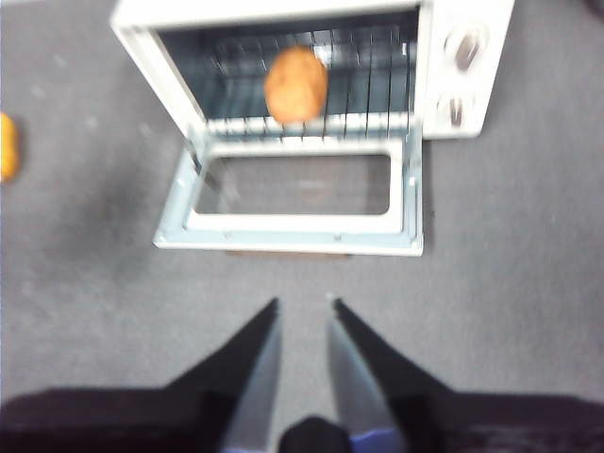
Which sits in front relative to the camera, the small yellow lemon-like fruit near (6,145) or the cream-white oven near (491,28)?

the cream-white oven

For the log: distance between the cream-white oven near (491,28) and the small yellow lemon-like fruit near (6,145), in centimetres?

64.4 centimetres

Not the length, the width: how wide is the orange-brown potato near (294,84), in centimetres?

6.9 centimetres

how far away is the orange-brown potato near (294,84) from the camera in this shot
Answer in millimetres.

437 millimetres

